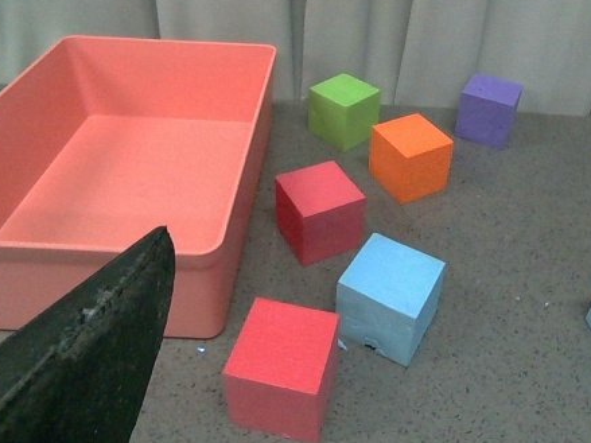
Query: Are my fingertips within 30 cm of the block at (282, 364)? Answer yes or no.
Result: yes
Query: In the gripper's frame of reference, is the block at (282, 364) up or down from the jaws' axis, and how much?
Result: down by 20.9 cm
